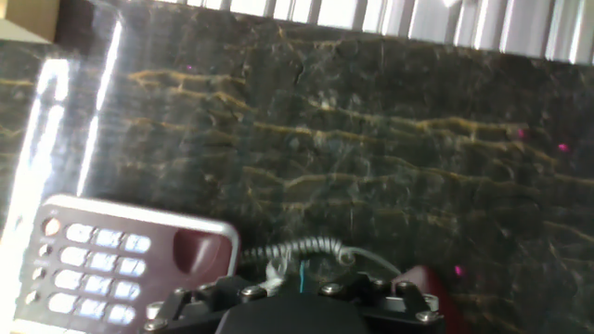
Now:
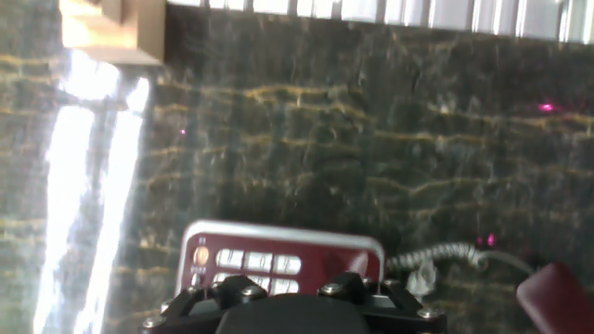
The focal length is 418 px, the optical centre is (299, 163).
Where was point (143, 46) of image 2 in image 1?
[16, 21]
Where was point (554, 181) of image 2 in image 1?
[433, 184]
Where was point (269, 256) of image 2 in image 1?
[119, 233]
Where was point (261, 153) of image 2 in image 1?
[138, 135]
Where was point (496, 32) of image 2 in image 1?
[383, 33]
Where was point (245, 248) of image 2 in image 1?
[96, 223]
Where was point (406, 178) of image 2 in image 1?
[283, 170]
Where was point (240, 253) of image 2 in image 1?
[91, 229]
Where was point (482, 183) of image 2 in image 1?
[357, 180]
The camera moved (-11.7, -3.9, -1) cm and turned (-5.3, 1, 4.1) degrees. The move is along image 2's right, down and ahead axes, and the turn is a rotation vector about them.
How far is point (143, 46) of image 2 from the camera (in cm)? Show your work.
In image 1: (16, 21)
Lens distortion: small
Corrected for the turn = (16, 21) rotated by (5.3, -1, -4.1) degrees = (-16, -3)
Parallax in x = -16 - 143 = -159 px
Pixels from centre = -16 - 299 = -315 px
Depth = (focal length * move right - pixels from centre * move ahead) / parallax = (418 * (-11.7) - (-315) * (-1)) / (-159) = (-4890.6 - 315) / (-159) = -5205.6 / (-159) = 32.7 cm
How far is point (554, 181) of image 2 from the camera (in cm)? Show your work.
In image 1: (433, 184)
Lens distortion: small
Corrected for the turn = (433, 184) rotated by (5.3, -1, -4.1) degrees = (425, 136)
Parallax in x = 425 - 554 = -129 px
Pixels from centre = 425 - 299 = 126 px
Depth = (focal length * move right - pixels from centre * move ahead) / parallax = (418 * (-11.7) - 126 * (-1)) / (-129) = (-4890.6 - (-126)) / (-129) = -4764.6 / (-129) = 36.9 cm
